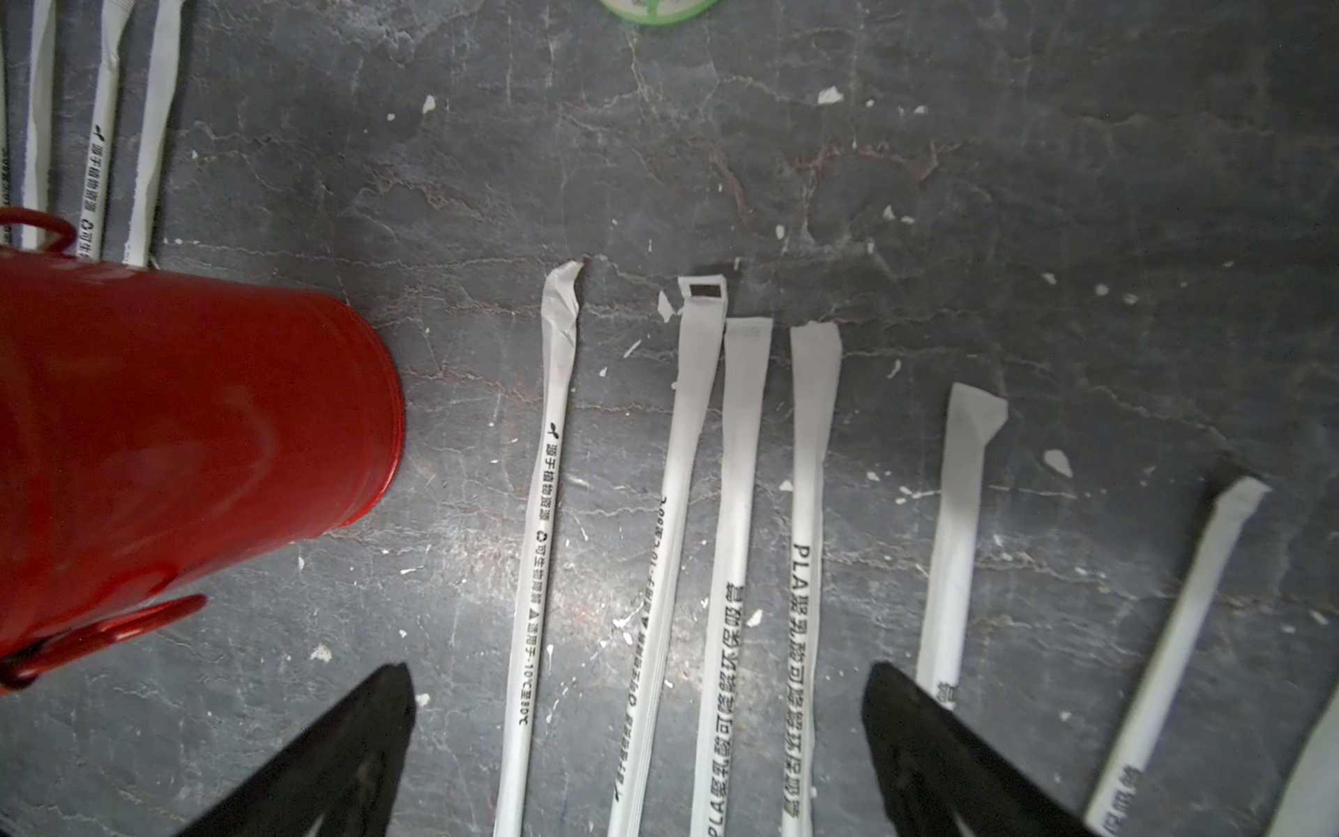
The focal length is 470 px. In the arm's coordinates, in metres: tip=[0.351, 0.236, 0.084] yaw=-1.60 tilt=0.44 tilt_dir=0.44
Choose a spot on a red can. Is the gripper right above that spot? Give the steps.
Red can: at (202, 405)
Spot straight below the gripper: (691, 557)
Offset right in the picture: about -0.117 m
Offset up in the picture: about 0.051 m
Picture right, in the arm's axes = (cos(yaw), sin(yaw)) = (cos(-1.60), sin(-1.60)) = (-0.029, -1.000)
Picture up, in the arm's axes = (-sin(yaw), cos(yaw)) = (1.000, -0.029)
Move = offset right * picture right + offset up * picture up = -0.117 * (-0.029, -1.000) + 0.051 * (1.000, -0.029) = (0.054, 0.116) m
New position = tip + move = (0.351, 0.236) + (0.054, 0.116) = (0.405, 0.352) m
Distance to move = sqrt(0.054^2 + 0.116^2) = 0.128 m
Lined up (within 0.02 m)? 0.128 >= 0.02, so no
